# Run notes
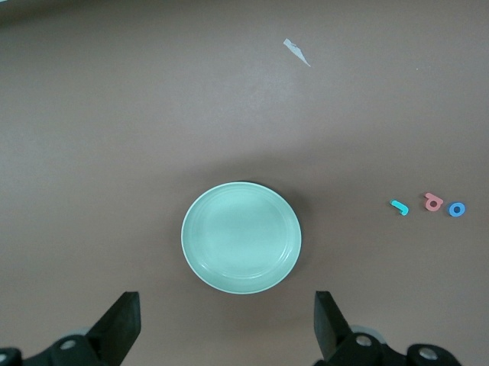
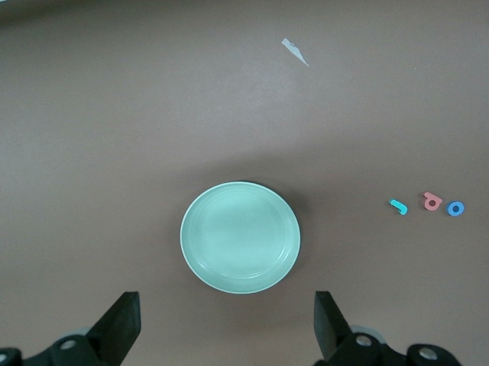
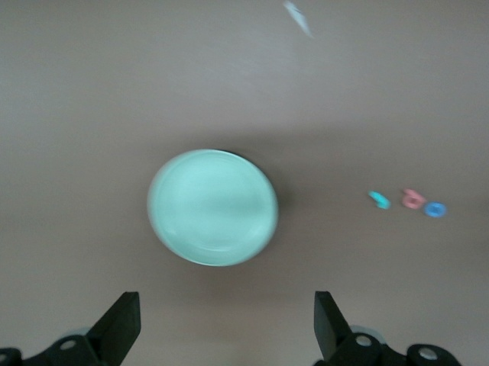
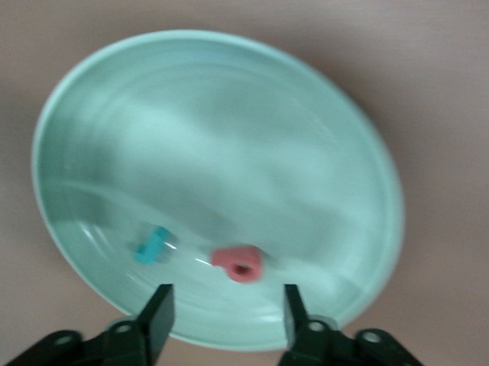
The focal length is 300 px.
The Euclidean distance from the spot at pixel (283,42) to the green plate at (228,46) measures 3 centimeters.
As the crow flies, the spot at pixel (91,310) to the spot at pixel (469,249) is 28 centimeters.
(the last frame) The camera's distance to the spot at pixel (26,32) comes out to 15 centimeters.
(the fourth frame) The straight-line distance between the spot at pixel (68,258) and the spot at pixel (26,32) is 13 centimeters.
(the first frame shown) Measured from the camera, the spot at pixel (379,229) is 50 centimeters away.
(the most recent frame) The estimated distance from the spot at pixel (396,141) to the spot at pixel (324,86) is 5 centimeters.
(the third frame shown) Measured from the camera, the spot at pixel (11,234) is 52 centimeters away.
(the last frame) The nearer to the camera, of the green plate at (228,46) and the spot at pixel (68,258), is the green plate at (228,46).
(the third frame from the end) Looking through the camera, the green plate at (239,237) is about 50 centimeters away.
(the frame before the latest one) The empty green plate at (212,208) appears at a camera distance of 49 centimeters.
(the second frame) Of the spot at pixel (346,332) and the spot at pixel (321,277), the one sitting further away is the spot at pixel (321,277).
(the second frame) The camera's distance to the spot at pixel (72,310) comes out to 55 centimeters.
